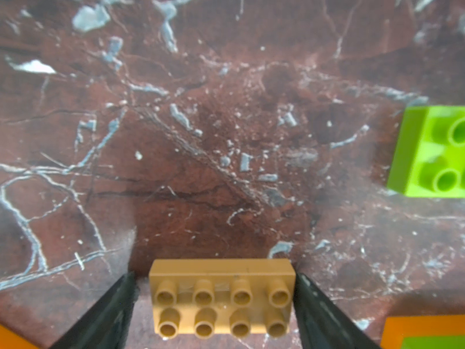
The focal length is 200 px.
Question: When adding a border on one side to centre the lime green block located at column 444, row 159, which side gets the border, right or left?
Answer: right

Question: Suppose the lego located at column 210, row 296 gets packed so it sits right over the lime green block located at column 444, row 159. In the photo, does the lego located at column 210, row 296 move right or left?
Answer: right

